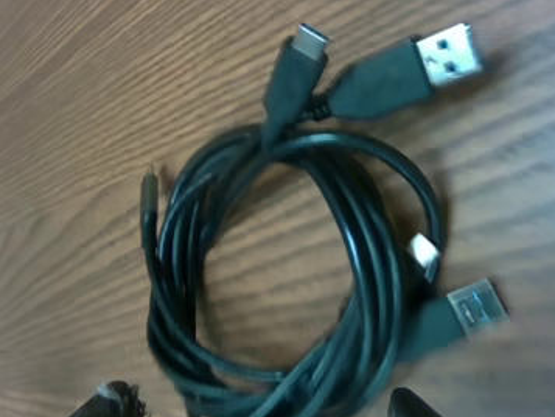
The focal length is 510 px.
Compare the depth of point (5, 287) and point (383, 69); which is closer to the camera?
point (383, 69)
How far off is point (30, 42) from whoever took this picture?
33.2 cm
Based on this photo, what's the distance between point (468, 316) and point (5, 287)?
34.6 cm
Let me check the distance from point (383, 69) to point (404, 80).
0.7 cm
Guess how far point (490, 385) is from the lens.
14.7 cm
